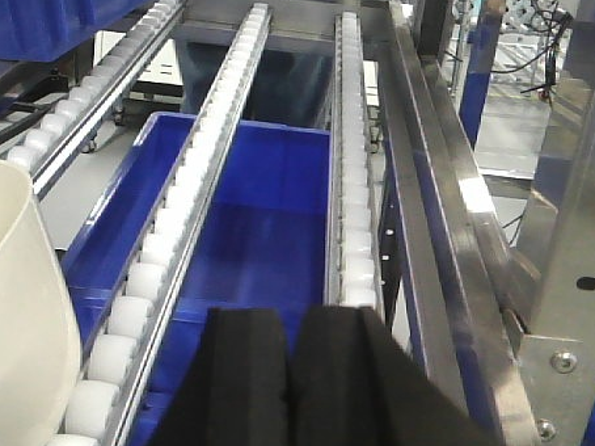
Q: What distance is there between point (17, 244) and point (216, 247), in mm? No need to be exact.
A: 738
Q: What is the depth value of point (210, 248), in mm? No need to be exact.
A: 1015
Q: distance camera point (268, 286)
Answer in mm. No need to be exact.
A: 956
